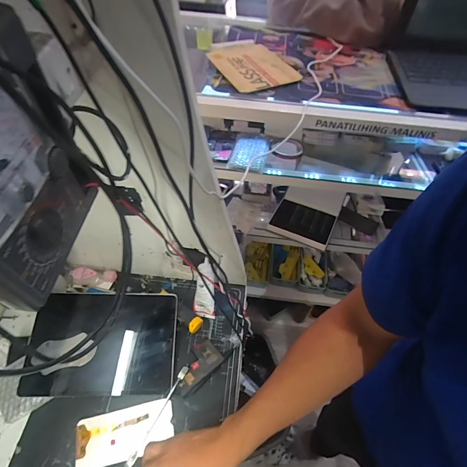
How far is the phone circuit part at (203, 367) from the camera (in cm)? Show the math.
Opposite edges: (177, 393), (219, 352)
True span ≈ 10.9 cm
Apparent span = √((219 − 177)² + (393 − 352)²) = 59 px
Focal length ≈ 300 px
Distance from the camera = focal length × true span / apparent span = 300 × 10.9 / 59 = 55.4 cm
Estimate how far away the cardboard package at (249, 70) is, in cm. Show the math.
Opposite edges: (207, 53), (302, 77)
True span ≈ 20.0 cm
Apparent span = √((302 − 207)² + (77 − 53)²) = 98 px
Distance from the camera = focal length × true span / apparent span = 300 × 20.0 / 98 = 61.2 cm
